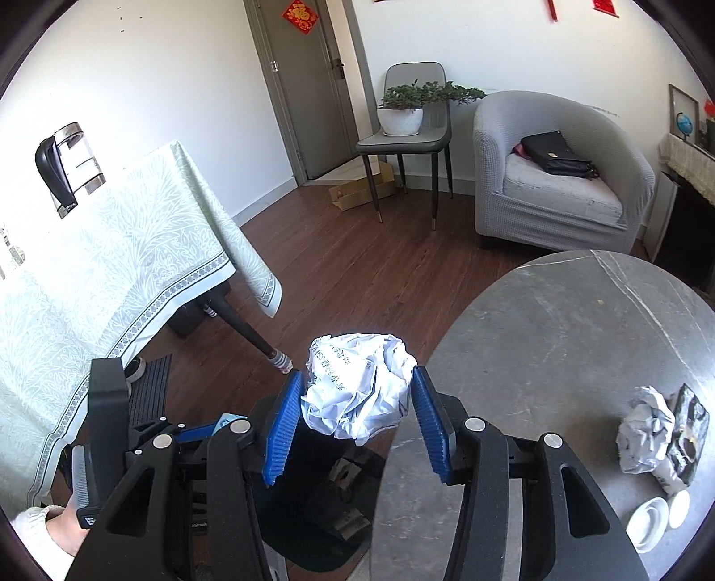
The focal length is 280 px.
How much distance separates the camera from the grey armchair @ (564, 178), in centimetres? 71.5 centimetres
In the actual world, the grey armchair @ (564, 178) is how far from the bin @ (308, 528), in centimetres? 132.3 centimetres
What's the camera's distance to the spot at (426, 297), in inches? 37.5 inches
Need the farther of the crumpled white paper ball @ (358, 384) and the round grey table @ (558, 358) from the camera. the round grey table
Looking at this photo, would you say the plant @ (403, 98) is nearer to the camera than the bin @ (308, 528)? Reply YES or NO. NO
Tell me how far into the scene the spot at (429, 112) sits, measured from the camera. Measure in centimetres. 111.7 centimetres
